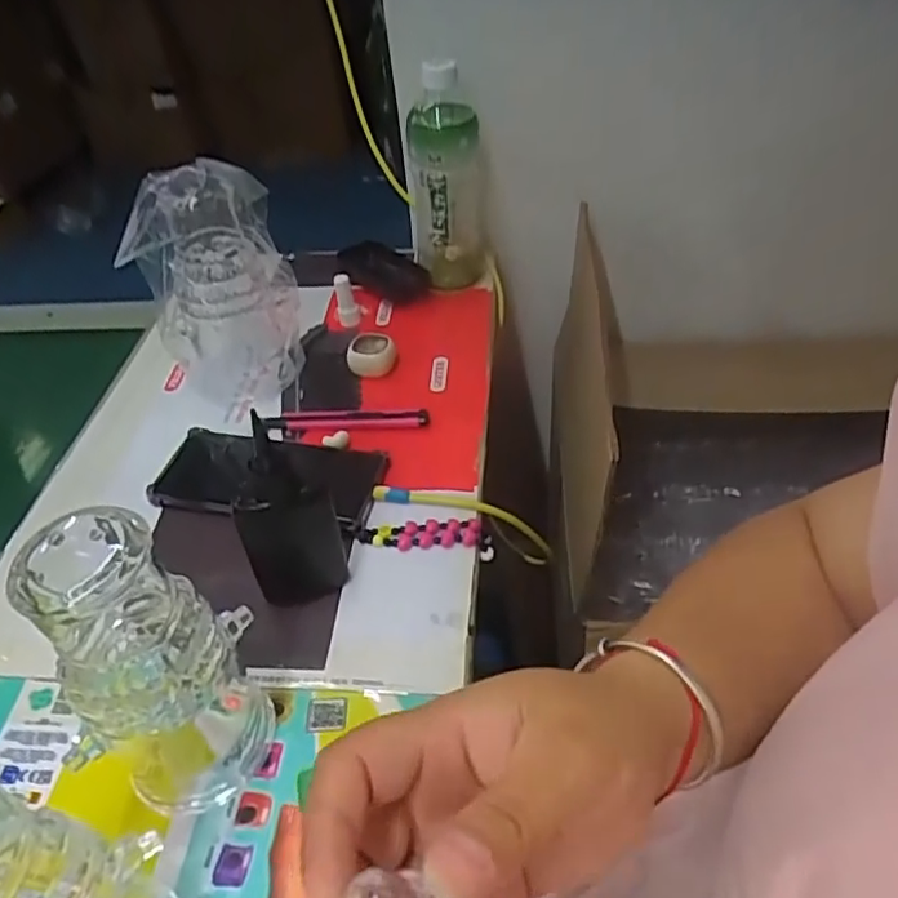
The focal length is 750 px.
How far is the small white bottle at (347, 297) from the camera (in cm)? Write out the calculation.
Opposite edges: (343, 273), (351, 328)
Actual size: about 5.1 cm
Size in pixels = sqrt((351 - 343)^2 + (328 - 273)^2) = 56 px
Depth = focal length * actual size / size in pixels = 750 * 5.1 / 56 = 68.3 cm
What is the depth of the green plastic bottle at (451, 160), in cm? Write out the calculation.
Opposite edges: (439, 61), (451, 289)
Actual size: about 20.8 cm
Size in pixels = sqrt((451 - 439)^2 + (289 - 61)^2) = 228 px
Depth = focal length * actual size / size in pixels = 750 * 20.8 / 228 = 68.4 cm
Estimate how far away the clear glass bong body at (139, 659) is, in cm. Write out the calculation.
Opposite edges: (58, 517), (228, 798)
Actual size: about 15.4 cm
Size in pixels = sqrt((228 - 58)^2 + (798 - 517)^2) = 328 px
Depth = focal length * actual size / size in pixels = 750 * 15.4 / 328 = 35.2 cm
